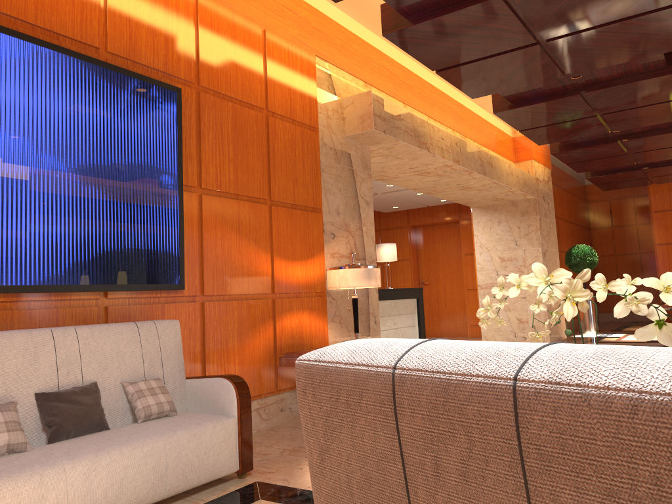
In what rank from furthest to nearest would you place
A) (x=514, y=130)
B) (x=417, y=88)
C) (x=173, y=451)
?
(x=514, y=130) → (x=417, y=88) → (x=173, y=451)

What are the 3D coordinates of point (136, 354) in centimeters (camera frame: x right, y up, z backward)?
(-116, -73, -337)

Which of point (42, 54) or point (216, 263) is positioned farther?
point (216, 263)

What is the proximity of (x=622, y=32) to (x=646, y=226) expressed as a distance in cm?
1257

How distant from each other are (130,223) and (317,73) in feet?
9.48

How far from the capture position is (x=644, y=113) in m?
7.78

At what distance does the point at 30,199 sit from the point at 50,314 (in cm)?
66

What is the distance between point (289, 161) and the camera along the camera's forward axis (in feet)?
17.3

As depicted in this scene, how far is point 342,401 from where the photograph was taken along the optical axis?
2.14 ft

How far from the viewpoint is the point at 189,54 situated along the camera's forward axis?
4.40 meters

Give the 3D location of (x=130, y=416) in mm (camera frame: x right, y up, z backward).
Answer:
(-1144, -1046, -3243)

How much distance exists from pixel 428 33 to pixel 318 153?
150cm

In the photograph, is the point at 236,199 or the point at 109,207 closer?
the point at 109,207

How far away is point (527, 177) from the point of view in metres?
10.7

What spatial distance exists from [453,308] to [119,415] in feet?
36.8

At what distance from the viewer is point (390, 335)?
979 centimetres

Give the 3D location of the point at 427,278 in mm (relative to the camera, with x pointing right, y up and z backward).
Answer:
(2214, -1205, -14065)

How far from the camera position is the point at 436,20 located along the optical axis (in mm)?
4845

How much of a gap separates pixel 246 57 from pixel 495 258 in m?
7.87

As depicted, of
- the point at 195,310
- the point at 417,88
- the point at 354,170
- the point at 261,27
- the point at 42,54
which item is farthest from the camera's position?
the point at 417,88

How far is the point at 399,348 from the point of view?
2.05 feet

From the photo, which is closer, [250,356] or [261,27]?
[250,356]

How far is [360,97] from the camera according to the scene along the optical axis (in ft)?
20.1
